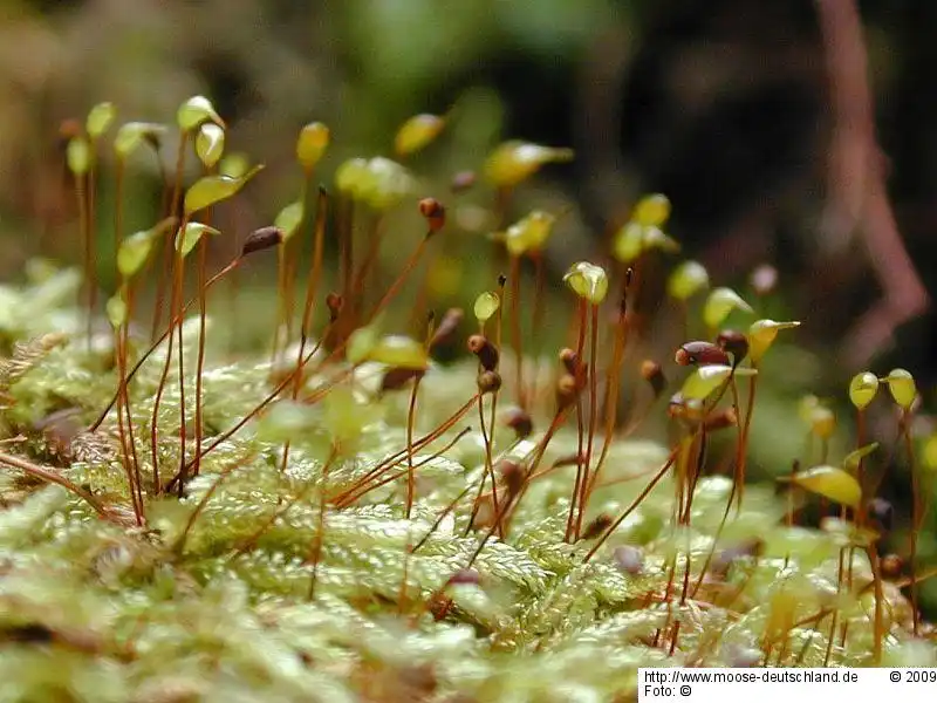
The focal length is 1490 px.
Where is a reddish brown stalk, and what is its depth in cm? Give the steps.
Location: (310, 297)
Endpoints: (285, 470), (310, 172)
Span in the image = sqrt((310 - 285)**2 + (470 - 172)**2) = 299 px
Actual span ~ 1.2 cm
Distance from the camera = focal length * actual span / span in the image = 1490 * 1.2 / 299 = 6.0 cm
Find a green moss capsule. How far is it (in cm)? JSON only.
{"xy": [520, 162], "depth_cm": 6.1}
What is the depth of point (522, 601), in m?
0.051
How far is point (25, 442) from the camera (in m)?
0.054
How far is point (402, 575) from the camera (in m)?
0.049
